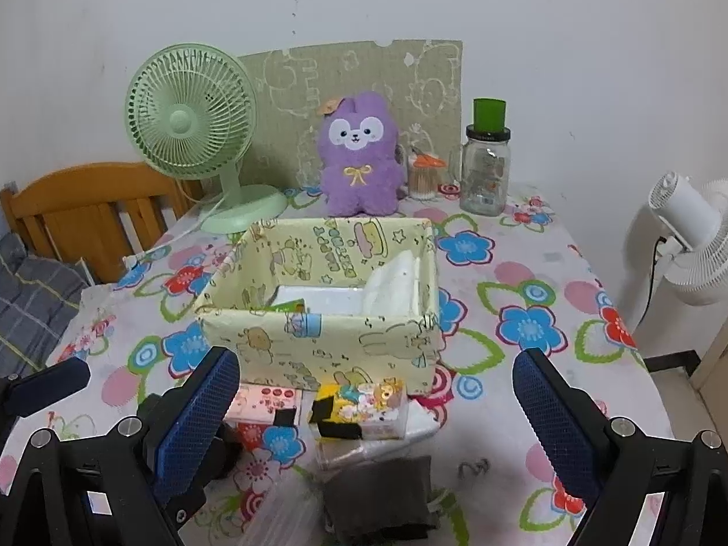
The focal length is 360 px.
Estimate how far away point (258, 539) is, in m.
0.186
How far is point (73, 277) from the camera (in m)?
0.769
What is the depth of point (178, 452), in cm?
6.5
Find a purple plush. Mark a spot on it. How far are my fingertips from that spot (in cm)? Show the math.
Where the fingertips would meet: pixel (378, 350), depth ≈ 12.9 cm
Purple plush: pixel (358, 157), depth ≈ 55.5 cm
Forward = object depth - fingertip depth = 55.5 - 12.9 = 42.6 cm
Right of the fingertips ≈ -2.8 cm
Down from the fingertips ≈ -18.7 cm
Straight-line distance = √(forward² + right² + down²) = √(42.6² + (-2.8)² + (-18.7)²) = 46.6 cm
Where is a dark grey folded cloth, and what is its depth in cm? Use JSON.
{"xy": [378, 505], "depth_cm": 18.3}
